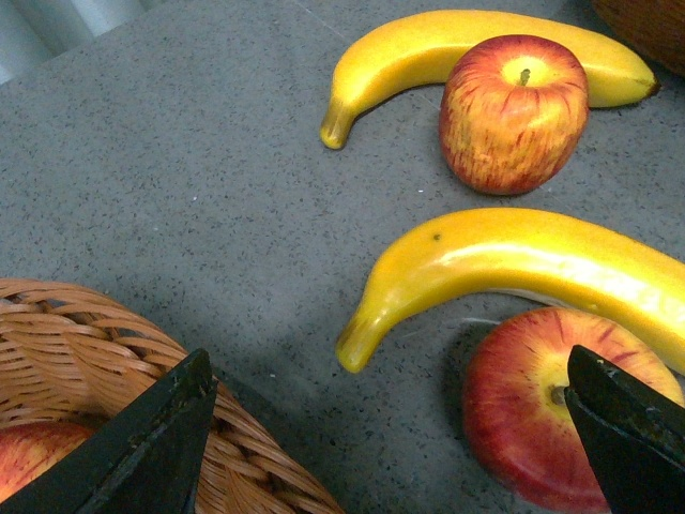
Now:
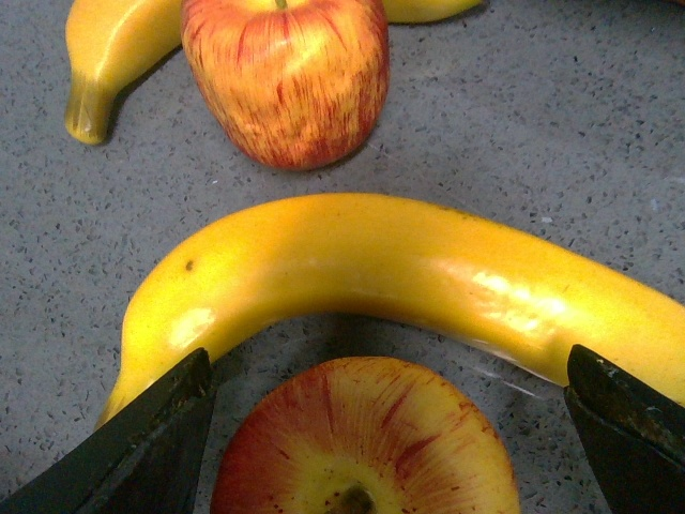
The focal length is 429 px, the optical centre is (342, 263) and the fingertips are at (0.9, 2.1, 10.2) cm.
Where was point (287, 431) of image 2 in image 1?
[532, 336]
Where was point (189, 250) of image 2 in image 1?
[435, 227]
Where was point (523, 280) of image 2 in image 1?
[677, 289]
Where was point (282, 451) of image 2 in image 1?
[528, 347]
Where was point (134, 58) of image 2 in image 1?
[374, 95]
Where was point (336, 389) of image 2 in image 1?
[565, 318]
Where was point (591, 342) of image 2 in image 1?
out of view
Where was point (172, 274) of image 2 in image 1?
[423, 241]
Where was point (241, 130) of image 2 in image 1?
[475, 157]
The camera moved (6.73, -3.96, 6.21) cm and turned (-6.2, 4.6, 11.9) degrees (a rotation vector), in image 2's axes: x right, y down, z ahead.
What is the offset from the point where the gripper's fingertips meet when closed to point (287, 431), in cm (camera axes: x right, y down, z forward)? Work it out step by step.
In image 1: (532, 336)
Lens distortion: small
Corrected for the turn = (532, 336) rotated by (6.2, -4.6, -11.9) degrees = (497, 252)
Parallax in x = 497 - 287 = 210 px
Pixels from centre = 497 - 342 = 155 px
Depth = (focal length × move right - pixels from centre × move ahead) / parallax = (429 × 6.73 - 155 × 6.21) / 210 = (2887.17 - 962.55) / 210 = 1924.62 / 210 = 9.2 cm
Right of the camera = (x - centre x) × depth / focal length = (287 - 342) × 9.2 / 429 = -1.2 cm
Down from the camera = (y - centre y) × depth / focal length = (431 - 263) × 9.2 / 429 = 3.6 cm
From the fingertips = (right, down, depth) - fingertips = (-1.2, 3.6, 9.2) - (0.9, 2.1, 10.2) = (-2.1, 1.5, -1.0) cm
Between the fingers? maybe
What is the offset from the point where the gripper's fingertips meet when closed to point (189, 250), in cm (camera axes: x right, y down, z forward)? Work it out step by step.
In image 1: (435, 227)
Lens distortion: small
Corrected for the turn = (435, 227) rotated by (6.2, -4.6, -11.9) degrees = (387, 166)
Parallax in x = 387 - 189 = 198 px
Pixels from centre = 387 - 342 = 45 px
Depth = (focal length × move right - pixels from centre × move ahead) / parallax = (429 × 6.73 - 45 × 6.21) / 198 = (2887.17 - 279.45) / 198 = 2607.72 / 198 = 13.2 cm
Right of the camera = (x - centre x) × depth / focal length = (189 - 342) × 13.2 / 429 = -4.7 cm
Down from the camera = (y - centre y) × depth / focal length = (250 - 263) × 13.2 / 429 = -0.4 cm
From the fingertips = (right, down, depth) - fingertips = (-4.7, -0.4, 13.2) - (0.9, 2.1, 10.2) = (-5.6, -2.5, 3.0) cm
Between the fingers? no
